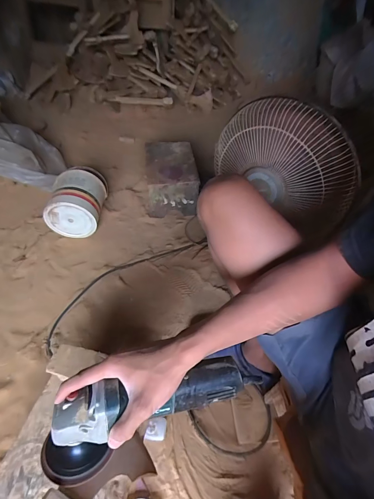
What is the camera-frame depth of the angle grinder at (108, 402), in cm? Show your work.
Edge pixels: (41, 467), (233, 358)
Actual size across the line of sight ≈ 28.7 cm
Size in pixels = √((233 − 41)² + (467 − 358)²) = 221 px
Focal length ≈ 270 px
Distance from the camera = focal length × actual size / size in pixels = 270 × 28.7 / 221 = 35.1 cm
